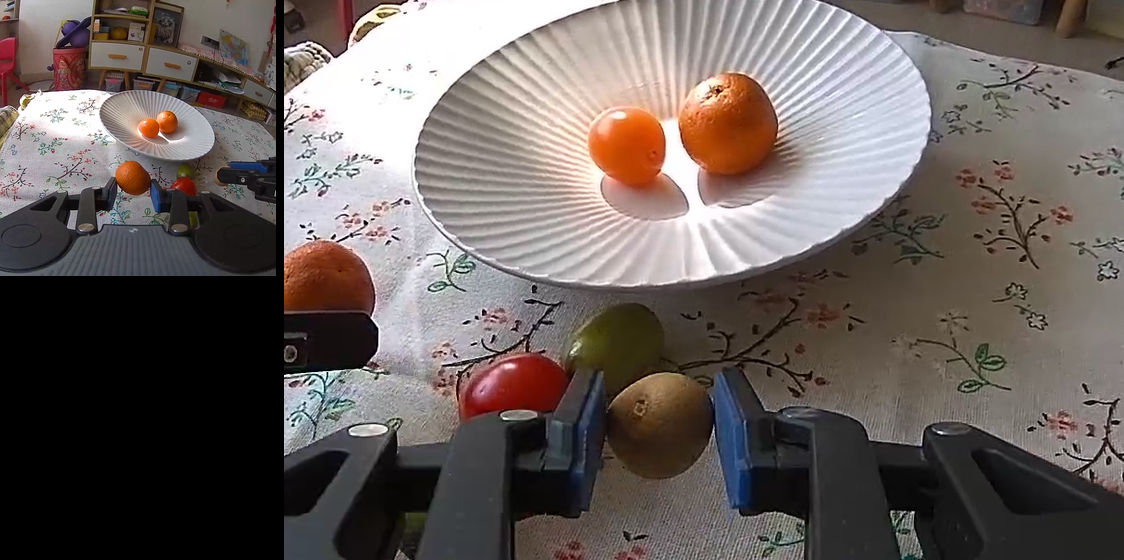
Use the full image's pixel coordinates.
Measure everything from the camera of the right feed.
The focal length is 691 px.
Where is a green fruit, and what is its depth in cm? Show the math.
Pixel: (618, 337)
Endpoints: (579, 369), (659, 321)
Apparent size = √((659 - 579)² + (369 - 321)²) = 93 px
Physical size ≈ 3.0 cm
Distance from the camera = focal length × physical size / apparent size = 691 × 3.0 / 93 = 22.3 cm
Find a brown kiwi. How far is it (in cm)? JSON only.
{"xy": [661, 424], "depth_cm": 12.8}
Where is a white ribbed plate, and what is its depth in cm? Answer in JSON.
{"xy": [498, 141], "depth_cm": 29.4}
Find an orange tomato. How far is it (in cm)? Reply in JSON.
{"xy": [625, 147], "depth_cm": 27.9}
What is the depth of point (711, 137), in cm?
27.0
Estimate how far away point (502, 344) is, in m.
0.239
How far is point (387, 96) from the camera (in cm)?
38.5
